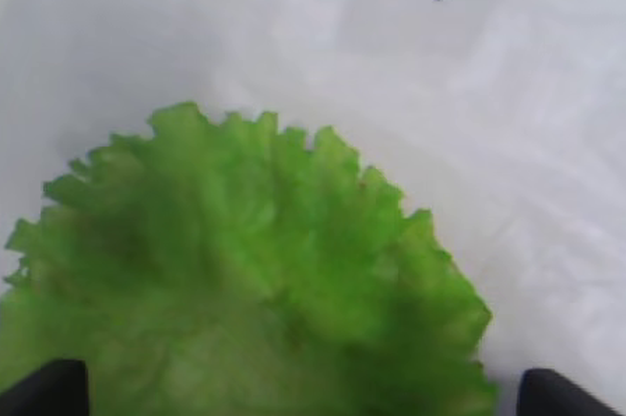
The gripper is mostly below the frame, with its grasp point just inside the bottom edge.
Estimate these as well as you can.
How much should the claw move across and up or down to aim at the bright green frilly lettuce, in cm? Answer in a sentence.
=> Correction is 0.7 cm left and 0.1 cm up.
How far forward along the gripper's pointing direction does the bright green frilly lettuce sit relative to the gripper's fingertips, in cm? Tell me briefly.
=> The bright green frilly lettuce: 2.4 cm.
